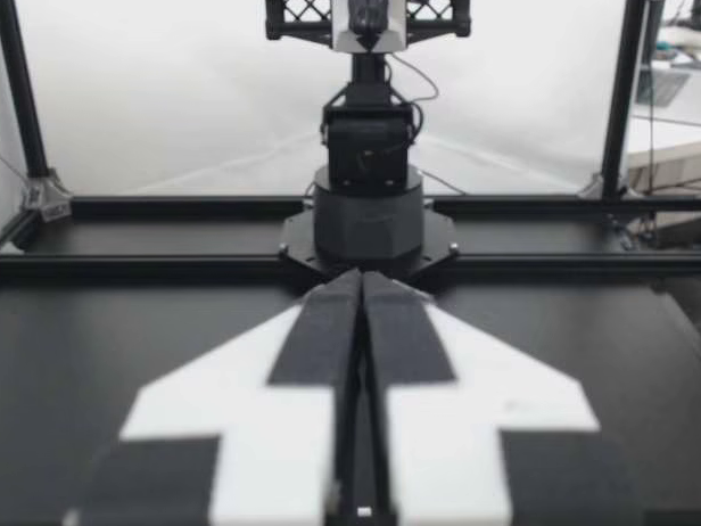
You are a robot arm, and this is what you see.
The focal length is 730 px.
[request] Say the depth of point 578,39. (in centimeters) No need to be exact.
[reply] Approximately 87 cm.
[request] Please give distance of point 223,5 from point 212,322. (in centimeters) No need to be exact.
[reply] Approximately 44 cm.
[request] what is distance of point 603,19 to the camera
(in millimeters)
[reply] Approximately 856 mm.
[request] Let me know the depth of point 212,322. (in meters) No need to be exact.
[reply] Approximately 0.71 m.
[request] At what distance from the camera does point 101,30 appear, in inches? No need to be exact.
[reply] Approximately 35 in.
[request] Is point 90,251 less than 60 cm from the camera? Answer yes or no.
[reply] No.
